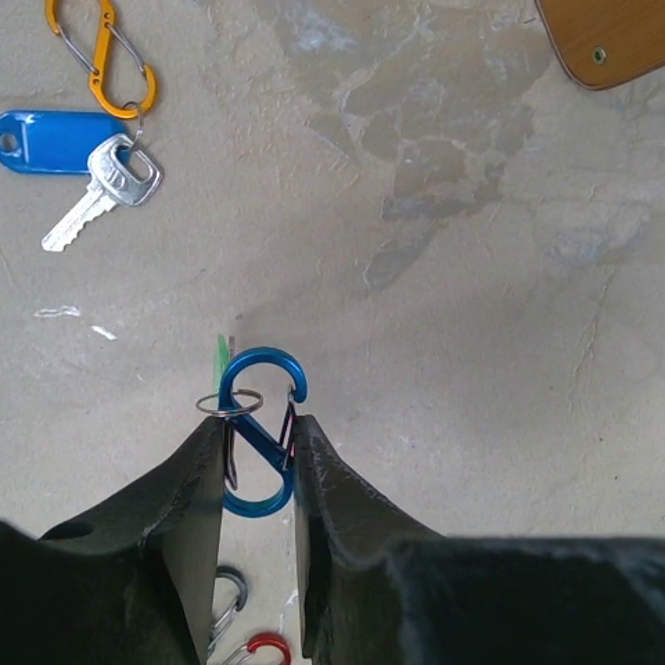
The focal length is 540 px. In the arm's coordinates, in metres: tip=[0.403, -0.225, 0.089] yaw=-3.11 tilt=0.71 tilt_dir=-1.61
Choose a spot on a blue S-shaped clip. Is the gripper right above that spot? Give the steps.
Blue S-shaped clip: at (263, 381)
Where the gripper would land: (261, 427)
Offset right in the picture ≈ 0.002 m
Offset up in the picture ≈ -0.002 m
Picture right, in the arm's axes = (cos(yaw), sin(yaw)) = (cos(-3.11), sin(-3.11)) = (-1.000, -0.032)
Picture up, in the arm's axes = (-sin(yaw), cos(yaw)) = (0.032, -1.000)
Move = offset right * picture right + offset up * picture up = 0.002 * (-1.000, -0.032) + (-0.002) * (0.032, -1.000) = (-0.002, 0.002) m
Target = tip + move = (0.403, -0.225) + (-0.002, 0.002) = (0.401, -0.223) m
Length of the move = sqrt((-0.002)^2 + 0.002^2) = 0.003 m
Lined up (within 0.02 m)? 0.003 < 0.02, so yes
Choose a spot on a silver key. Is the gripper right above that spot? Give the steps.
Silver key: at (104, 194)
Where the gripper would land: (261, 427)
Offset right in the picture ≈ -0.057 m
Offset up in the picture ≈ 0.071 m
Picture right, in the arm's axes = (cos(yaw), sin(yaw)) = (cos(-3.11), sin(-3.11)) = (-1.000, -0.032)
Picture up, in the arm's axes = (-sin(yaw), cos(yaw)) = (0.032, -1.000)
Move = offset right * picture right + offset up * picture up = -0.057 * (-1.000, -0.032) + 0.071 * (0.032, -1.000) = (0.059, -0.069) m
Target = tip + move = (0.403, -0.225) + (0.059, -0.069) = (0.462, -0.294) m
Length of the move = sqrt(0.059^2 + (-0.069)^2) = 0.091 m
Lined up (within 0.02 m)? 0.091 >= 0.02, so no
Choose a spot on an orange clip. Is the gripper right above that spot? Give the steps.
Orange clip: at (100, 56)
Where the gripper would land: (261, 427)
Offset right in the picture ≈ -0.056 m
Offset up in the picture ≈ 0.119 m
Picture right, in the arm's axes = (cos(yaw), sin(yaw)) = (cos(-3.11), sin(-3.11)) = (-1.000, -0.032)
Picture up, in the arm's axes = (-sin(yaw), cos(yaw)) = (0.032, -1.000)
Move = offset right * picture right + offset up * picture up = -0.056 * (-1.000, -0.032) + 0.119 * (0.032, -1.000) = (0.060, -0.117) m
Target = tip + move = (0.403, -0.225) + (0.060, -0.117) = (0.463, -0.342) m
Length of the move = sqrt(0.060^2 + (-0.117)^2) = 0.131 m
Lined up (within 0.02 m)? 0.131 >= 0.02, so no
